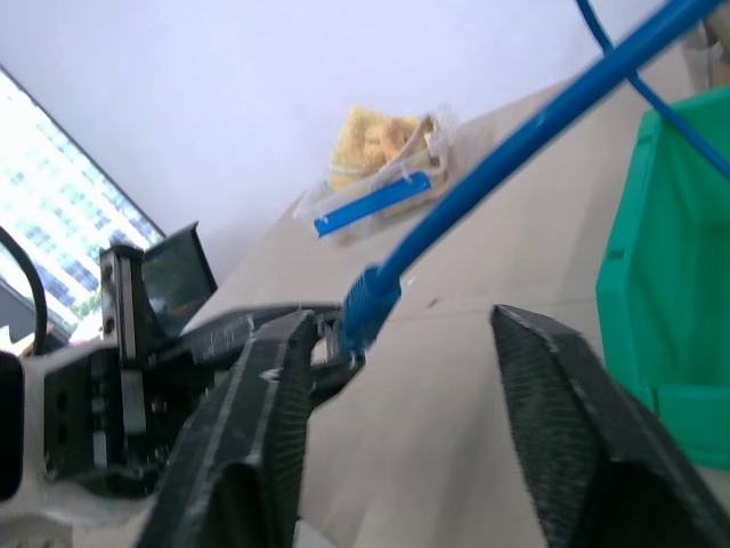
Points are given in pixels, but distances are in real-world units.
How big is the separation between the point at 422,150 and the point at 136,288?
0.383 metres

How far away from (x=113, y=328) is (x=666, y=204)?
0.240 meters

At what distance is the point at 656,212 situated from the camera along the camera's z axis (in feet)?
0.628

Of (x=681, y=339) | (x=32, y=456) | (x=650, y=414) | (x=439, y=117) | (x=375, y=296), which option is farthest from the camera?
(x=439, y=117)

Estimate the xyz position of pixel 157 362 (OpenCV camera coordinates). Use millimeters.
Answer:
(-69, 30, 153)

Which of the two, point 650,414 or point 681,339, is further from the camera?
point 681,339

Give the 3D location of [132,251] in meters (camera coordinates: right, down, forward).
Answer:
(-0.088, -0.009, 0.173)

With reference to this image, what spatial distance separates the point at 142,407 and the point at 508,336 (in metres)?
0.124

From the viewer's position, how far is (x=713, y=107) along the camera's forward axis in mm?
221

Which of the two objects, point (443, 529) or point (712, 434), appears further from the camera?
point (443, 529)

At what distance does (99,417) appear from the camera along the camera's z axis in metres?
0.145

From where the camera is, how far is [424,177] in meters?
0.479

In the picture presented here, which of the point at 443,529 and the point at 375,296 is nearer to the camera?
the point at 375,296

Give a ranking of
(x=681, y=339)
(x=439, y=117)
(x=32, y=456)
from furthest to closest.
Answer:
(x=439, y=117) > (x=681, y=339) > (x=32, y=456)

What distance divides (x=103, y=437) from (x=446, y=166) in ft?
1.353

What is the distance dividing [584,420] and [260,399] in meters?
0.046

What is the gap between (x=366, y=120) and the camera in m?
0.530

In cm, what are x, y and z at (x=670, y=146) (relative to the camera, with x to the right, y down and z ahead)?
(15.6, -6.4, 22.3)

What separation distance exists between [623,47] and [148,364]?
15.8 cm

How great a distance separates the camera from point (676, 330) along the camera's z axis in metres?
0.193

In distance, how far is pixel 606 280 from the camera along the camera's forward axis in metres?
0.162

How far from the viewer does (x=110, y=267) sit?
16.9cm

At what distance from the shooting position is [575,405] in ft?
0.210
